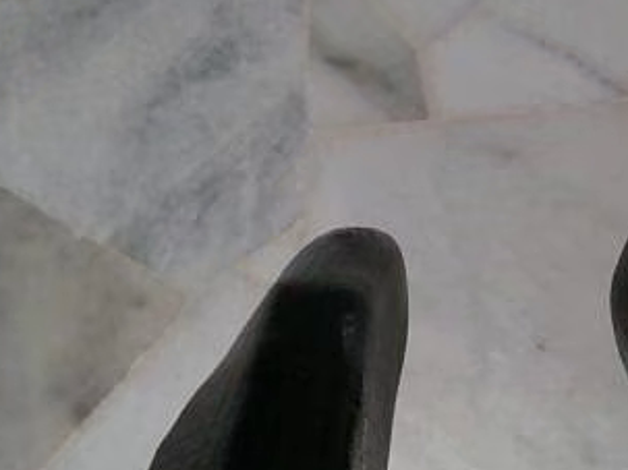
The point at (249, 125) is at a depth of 29 in.
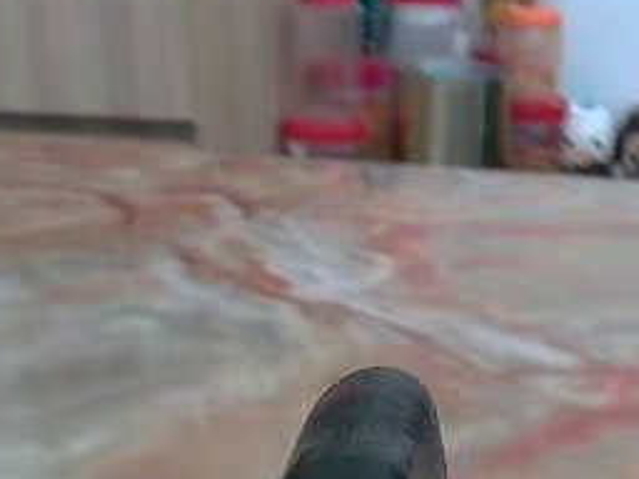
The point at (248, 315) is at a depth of 21 in.
